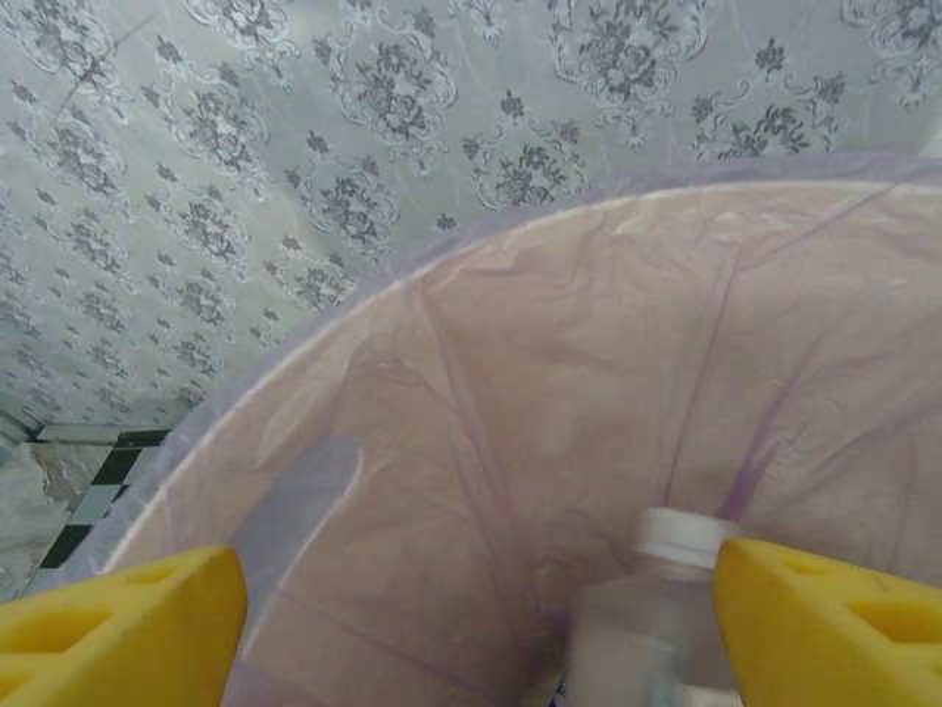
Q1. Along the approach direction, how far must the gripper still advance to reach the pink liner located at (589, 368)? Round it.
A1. ~0.12 m

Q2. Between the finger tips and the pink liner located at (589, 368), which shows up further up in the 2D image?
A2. the pink liner located at (589, 368)

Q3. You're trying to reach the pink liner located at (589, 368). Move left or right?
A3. right

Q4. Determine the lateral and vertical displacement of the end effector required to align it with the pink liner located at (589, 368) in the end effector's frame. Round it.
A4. right 0.04 m; down 0.02 m

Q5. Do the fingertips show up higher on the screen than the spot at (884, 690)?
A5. yes

